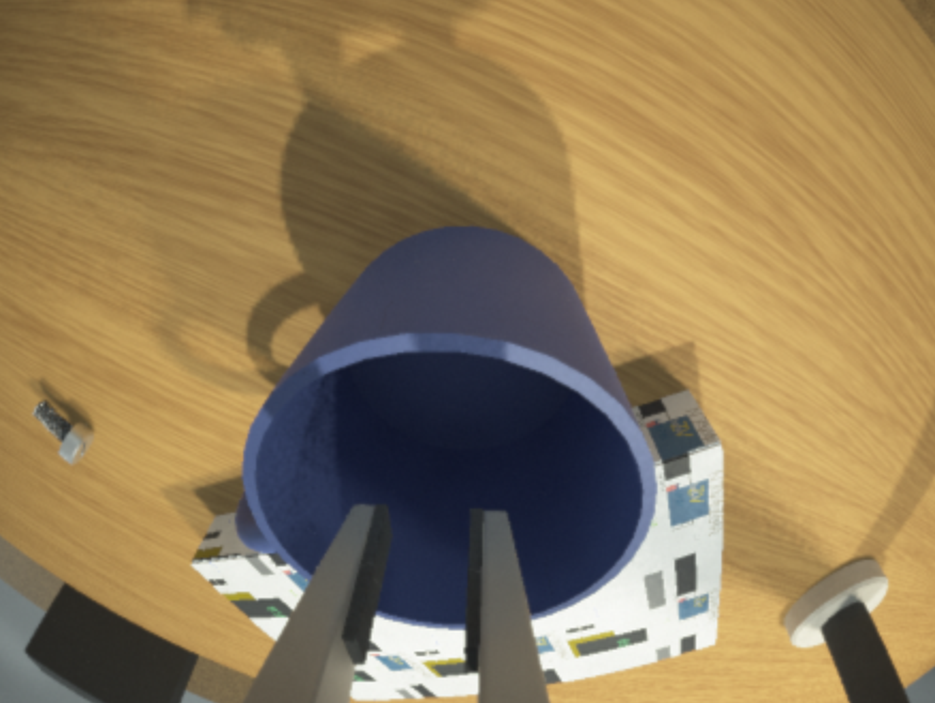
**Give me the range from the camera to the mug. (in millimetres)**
175 millimetres

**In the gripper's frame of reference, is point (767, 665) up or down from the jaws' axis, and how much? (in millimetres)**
315 millimetres down

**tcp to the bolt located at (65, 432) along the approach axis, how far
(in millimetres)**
68 millimetres

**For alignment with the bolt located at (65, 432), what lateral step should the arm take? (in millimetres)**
206 millimetres left

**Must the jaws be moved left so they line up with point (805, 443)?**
no

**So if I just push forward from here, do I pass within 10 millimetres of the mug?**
no

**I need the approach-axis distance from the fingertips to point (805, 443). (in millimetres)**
82 millimetres

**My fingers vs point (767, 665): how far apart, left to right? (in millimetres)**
283 millimetres right

